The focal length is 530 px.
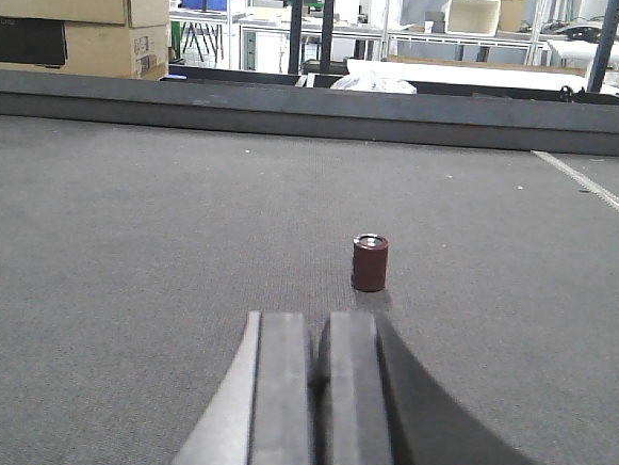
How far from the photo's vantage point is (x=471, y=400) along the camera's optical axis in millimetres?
338

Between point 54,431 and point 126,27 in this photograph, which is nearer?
point 54,431

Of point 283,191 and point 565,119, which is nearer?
point 283,191

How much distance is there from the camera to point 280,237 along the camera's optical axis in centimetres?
53.1

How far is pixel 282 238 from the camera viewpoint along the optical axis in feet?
1.735

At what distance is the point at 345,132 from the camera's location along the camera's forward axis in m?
0.897

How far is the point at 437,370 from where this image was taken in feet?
1.183

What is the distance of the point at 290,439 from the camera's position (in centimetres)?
8.0

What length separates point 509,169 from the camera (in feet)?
2.602

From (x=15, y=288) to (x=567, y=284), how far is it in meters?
0.466

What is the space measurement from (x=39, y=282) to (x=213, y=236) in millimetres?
157

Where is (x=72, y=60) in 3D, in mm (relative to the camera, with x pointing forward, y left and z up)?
(888, 399, 291)

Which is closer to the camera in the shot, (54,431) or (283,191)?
(54,431)

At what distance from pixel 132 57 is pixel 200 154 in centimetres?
28.3

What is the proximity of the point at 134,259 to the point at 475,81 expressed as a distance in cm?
190.5

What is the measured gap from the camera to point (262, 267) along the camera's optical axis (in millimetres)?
472

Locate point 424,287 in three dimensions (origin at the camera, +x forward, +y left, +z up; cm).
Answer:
(45.7, -10.0, -4.8)

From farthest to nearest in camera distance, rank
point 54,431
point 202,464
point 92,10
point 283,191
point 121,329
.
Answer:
point 92,10 > point 283,191 > point 121,329 > point 54,431 > point 202,464

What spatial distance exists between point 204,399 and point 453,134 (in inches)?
27.55

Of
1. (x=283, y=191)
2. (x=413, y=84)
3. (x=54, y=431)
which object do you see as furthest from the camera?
(x=413, y=84)

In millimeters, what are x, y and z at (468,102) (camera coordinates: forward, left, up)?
(898, -274, 223)

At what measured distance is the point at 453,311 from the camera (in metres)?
0.426

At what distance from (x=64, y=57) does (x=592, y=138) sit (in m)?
0.908
